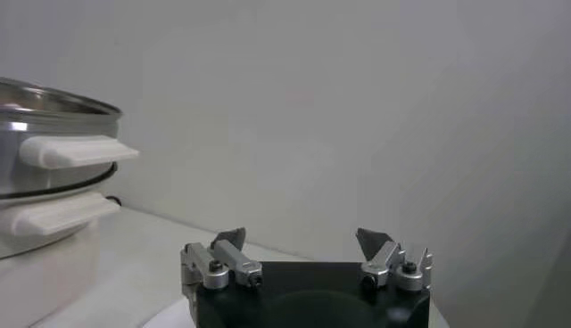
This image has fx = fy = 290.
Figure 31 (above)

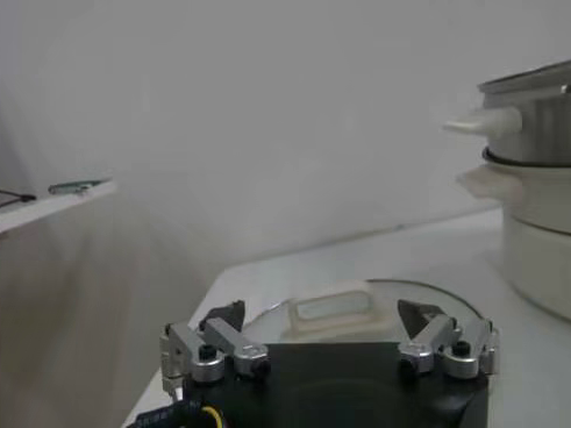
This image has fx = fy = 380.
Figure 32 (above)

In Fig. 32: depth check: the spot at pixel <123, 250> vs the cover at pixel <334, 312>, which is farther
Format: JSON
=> {"result": "spot at pixel <123, 250>"}
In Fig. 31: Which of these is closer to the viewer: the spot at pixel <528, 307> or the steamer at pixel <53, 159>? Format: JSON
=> {"result": "steamer at pixel <53, 159>"}
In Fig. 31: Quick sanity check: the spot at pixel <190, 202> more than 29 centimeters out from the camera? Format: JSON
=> {"result": true}
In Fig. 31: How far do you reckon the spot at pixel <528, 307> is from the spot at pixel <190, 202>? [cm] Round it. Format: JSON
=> {"result_cm": 70}
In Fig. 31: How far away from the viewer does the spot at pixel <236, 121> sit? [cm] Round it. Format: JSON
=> {"result_cm": 56}
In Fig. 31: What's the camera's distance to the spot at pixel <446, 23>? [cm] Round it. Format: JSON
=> {"result_cm": 50}
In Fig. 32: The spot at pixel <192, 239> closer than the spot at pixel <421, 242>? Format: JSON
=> {"result": false}
